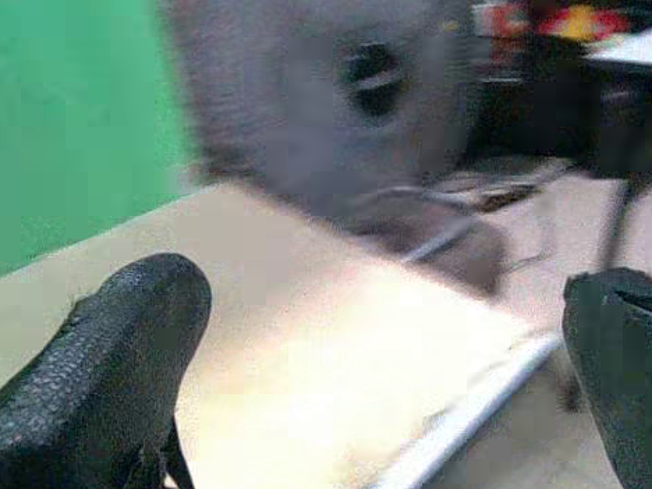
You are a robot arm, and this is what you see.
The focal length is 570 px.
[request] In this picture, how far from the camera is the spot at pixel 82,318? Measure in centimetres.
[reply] 7.4
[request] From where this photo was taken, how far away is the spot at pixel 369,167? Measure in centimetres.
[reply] 83.6
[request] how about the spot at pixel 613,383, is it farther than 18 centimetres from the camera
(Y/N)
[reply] N.
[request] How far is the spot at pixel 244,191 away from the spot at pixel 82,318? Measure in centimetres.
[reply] 40.9
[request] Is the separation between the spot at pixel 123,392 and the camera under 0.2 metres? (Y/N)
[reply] Y.
